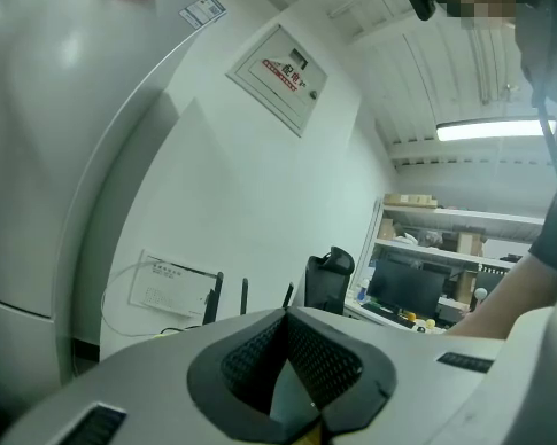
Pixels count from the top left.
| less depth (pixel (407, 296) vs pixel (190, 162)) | pixel (190, 162) |
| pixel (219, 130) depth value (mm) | 630 |
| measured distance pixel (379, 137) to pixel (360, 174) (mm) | 820 |
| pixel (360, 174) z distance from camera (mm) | 1668 |
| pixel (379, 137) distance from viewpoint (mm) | 1920 |
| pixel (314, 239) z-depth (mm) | 1019 |
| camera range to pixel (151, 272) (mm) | 542 |
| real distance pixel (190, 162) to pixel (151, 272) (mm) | 427 |
